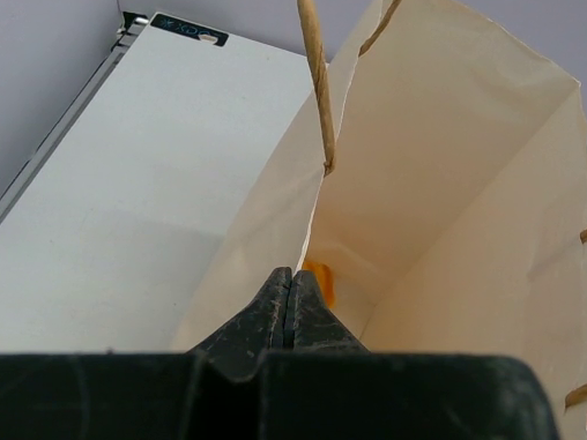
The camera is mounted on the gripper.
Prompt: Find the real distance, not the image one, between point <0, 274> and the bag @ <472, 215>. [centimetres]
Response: 42.0 cm.

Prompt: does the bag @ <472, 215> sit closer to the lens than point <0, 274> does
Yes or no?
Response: Yes.

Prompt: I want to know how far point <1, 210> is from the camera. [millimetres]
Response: 490 mm.

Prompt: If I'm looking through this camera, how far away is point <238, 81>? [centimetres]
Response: 63.8 cm.

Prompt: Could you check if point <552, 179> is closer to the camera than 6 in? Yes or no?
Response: No.

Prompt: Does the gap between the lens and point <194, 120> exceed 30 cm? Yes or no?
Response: Yes.

